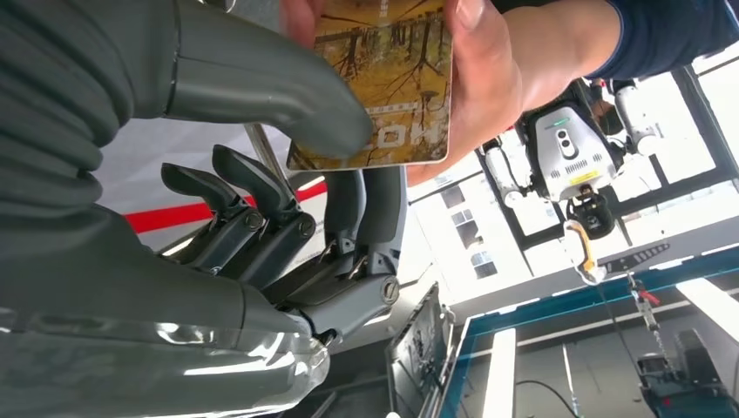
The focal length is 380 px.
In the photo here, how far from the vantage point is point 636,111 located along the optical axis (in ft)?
5.075

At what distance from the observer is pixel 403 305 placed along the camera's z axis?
464.3cm

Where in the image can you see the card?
(384,87)

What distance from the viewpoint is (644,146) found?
5.067 ft

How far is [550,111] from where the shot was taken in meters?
1.580
